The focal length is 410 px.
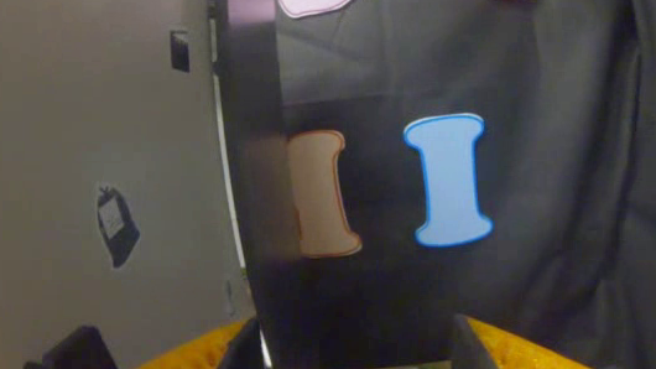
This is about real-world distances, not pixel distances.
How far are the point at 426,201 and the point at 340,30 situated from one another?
1.450 ft

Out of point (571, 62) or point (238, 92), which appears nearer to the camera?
point (238, 92)

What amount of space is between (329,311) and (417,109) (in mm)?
551

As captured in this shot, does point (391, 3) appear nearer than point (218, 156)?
No

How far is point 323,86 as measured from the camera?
2.658 feet

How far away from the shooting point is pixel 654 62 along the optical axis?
22.42 inches

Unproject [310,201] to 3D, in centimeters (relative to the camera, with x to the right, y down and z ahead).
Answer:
(-3.8, 4.0, 85.0)

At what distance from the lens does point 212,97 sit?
0.406 metres

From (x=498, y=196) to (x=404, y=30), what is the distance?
43.3cm

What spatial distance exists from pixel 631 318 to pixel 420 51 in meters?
0.833

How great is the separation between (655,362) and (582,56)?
777mm

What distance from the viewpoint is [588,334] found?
80.0cm

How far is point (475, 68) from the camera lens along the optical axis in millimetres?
730

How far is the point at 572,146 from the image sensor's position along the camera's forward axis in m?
0.685

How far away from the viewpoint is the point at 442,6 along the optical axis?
720 millimetres

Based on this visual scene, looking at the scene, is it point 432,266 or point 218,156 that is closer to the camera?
point 218,156

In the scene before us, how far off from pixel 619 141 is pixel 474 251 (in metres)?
0.409

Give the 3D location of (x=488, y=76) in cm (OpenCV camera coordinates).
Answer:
(31.2, -24.4, 72.6)

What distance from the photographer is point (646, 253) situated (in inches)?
25.11

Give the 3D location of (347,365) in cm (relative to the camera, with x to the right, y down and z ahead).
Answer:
(3.7, 52.5, 93.0)

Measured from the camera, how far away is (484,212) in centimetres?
78.7
